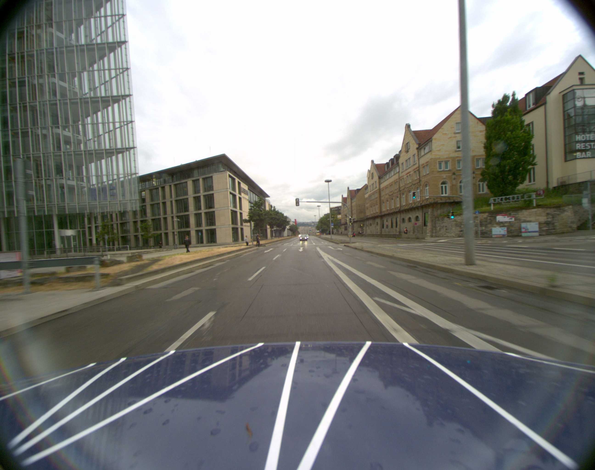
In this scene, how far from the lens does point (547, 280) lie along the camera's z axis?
554cm

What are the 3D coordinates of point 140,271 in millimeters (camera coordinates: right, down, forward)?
(-7190, 1542, 9512)

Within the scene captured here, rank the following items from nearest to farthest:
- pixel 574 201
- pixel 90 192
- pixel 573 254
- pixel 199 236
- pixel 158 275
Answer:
pixel 158 275, pixel 573 254, pixel 574 201, pixel 90 192, pixel 199 236

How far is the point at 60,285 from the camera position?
673 cm

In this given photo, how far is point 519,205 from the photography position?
72.9 feet

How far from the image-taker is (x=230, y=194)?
4261 centimetres

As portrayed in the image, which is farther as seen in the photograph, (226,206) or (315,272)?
(226,206)

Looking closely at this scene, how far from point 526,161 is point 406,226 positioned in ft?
65.6

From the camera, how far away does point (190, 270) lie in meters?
9.61

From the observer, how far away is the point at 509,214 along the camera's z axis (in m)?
22.5

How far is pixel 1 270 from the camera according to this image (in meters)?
5.89

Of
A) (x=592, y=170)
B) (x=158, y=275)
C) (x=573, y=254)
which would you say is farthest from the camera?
(x=592, y=170)

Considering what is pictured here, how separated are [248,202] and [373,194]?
36216mm

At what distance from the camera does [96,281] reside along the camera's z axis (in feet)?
22.6

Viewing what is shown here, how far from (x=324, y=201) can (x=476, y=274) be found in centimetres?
2051

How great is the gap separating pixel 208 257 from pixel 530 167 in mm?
35477

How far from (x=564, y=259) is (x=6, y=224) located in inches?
2349

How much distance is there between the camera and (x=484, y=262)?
947cm

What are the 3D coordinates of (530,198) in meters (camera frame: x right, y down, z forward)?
(23.77, -4.00, 21.42)

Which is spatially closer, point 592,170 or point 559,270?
point 559,270

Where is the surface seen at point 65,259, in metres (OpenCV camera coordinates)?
(-25.81, 2.42, 23.19)

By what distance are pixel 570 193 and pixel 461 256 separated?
2607 cm

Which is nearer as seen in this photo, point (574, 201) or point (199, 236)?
point (574, 201)
